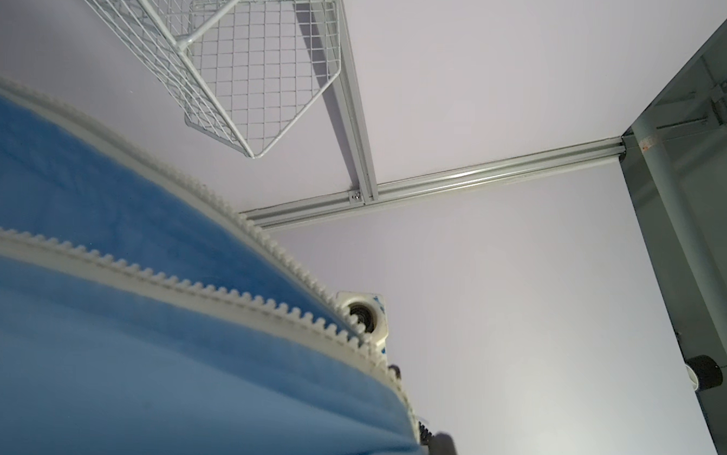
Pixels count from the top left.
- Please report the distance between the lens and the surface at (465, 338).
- 0.68 m
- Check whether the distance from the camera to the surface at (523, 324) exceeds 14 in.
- yes
